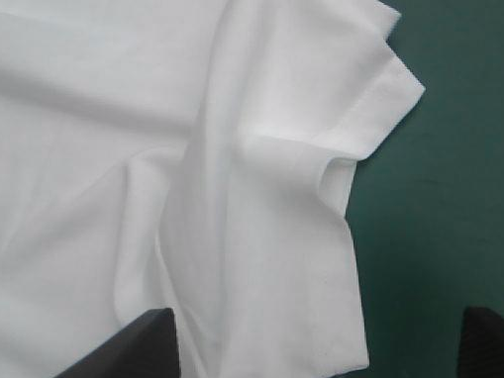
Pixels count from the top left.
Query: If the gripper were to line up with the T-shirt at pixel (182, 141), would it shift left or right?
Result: left
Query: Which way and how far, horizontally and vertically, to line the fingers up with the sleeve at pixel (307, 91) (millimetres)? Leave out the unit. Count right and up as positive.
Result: [-3, 46]
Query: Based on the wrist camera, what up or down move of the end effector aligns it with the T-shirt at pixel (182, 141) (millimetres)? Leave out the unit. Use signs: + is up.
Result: 22
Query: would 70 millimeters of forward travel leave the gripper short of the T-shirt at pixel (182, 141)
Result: Yes
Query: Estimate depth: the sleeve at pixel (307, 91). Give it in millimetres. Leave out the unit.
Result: 229
